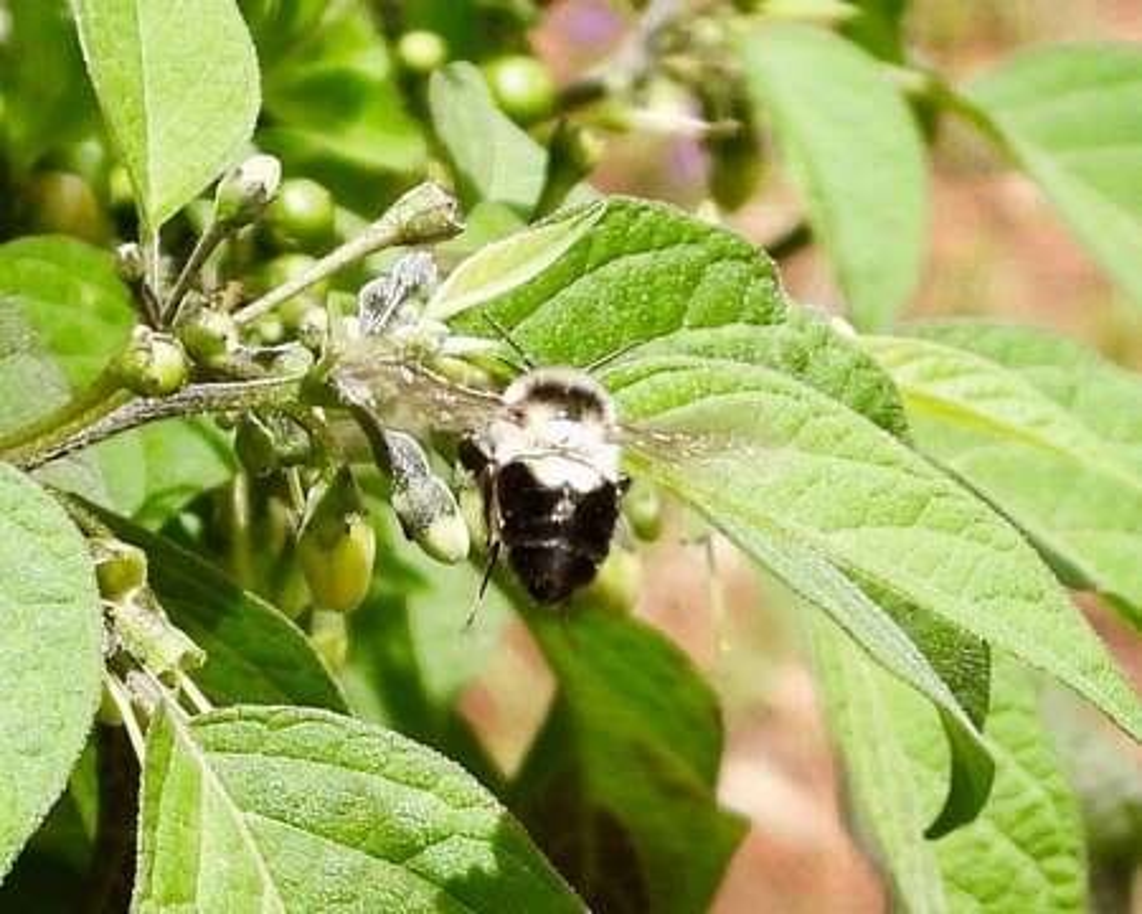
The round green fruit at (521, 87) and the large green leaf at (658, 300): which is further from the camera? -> the round green fruit
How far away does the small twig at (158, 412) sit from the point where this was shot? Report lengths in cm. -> 27.0 centimetres
